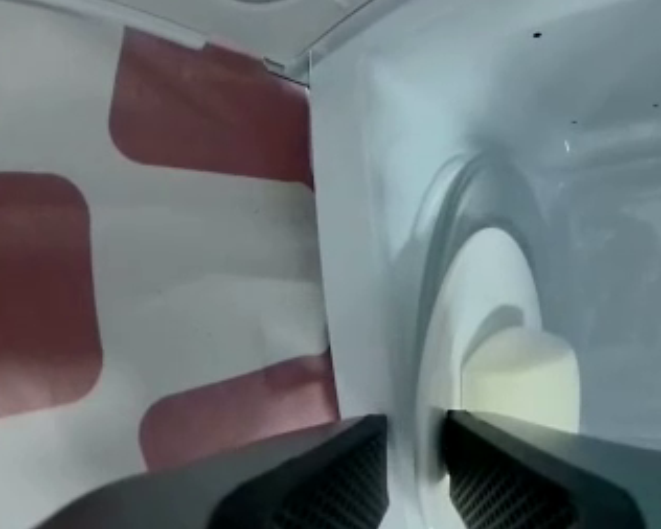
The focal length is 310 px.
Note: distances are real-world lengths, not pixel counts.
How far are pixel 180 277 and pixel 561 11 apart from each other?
0.156 meters

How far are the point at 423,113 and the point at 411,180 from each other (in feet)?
0.112

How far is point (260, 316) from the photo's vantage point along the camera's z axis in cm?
12.4

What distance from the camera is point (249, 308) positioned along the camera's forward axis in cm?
12.2

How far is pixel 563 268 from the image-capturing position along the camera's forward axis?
24.7 cm

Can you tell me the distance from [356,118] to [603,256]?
266 millimetres

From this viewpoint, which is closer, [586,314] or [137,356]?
[137,356]

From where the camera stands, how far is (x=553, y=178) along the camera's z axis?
240 mm

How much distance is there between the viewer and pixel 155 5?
7.9 centimetres

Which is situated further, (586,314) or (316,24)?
(586,314)

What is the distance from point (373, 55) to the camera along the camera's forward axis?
0.336 ft

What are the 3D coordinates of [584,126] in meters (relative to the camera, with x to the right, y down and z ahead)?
(0.188, -0.108, 0.178)

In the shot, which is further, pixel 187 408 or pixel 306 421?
pixel 306 421

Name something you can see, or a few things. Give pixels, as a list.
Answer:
- food (528,379)
- plate (475,320)

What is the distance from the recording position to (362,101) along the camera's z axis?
103 mm

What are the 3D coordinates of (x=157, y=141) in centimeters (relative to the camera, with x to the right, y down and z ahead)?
(-6.1, -4.1, 10.3)

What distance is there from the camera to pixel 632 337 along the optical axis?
198 mm

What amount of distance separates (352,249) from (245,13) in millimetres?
86
